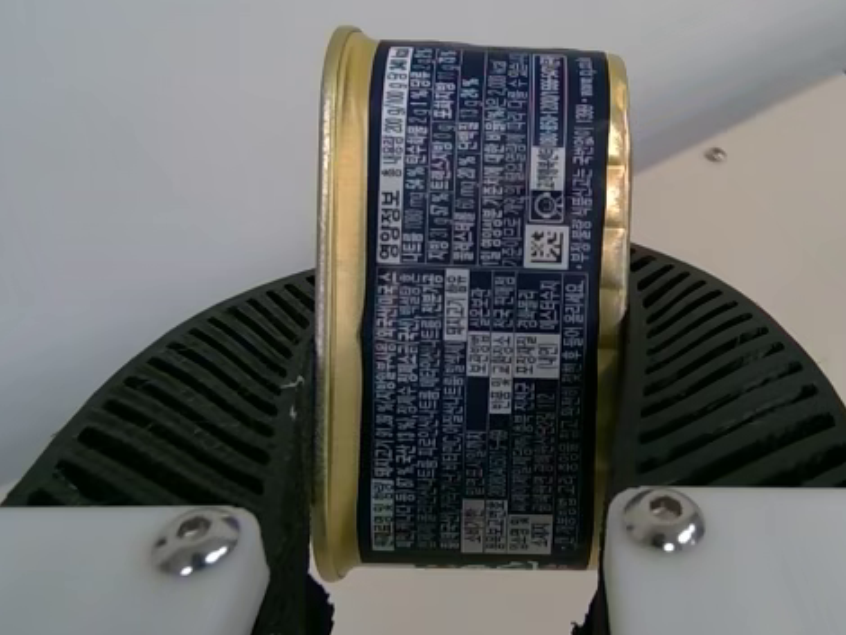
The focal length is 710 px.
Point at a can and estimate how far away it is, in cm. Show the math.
Pixel: (476, 169)
Opposite edges: (465, 565), (477, 47)
Apparent span = √((477 − 465)² + (565 − 47)²) = 518 px
True span ≈ 8.1 cm
Depth = focal length × true span ÷ apparent span = 710 × 8.1 ÷ 518 = 11.1 cm
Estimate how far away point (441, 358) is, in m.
0.106
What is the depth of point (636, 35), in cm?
49.8
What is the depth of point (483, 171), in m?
0.106
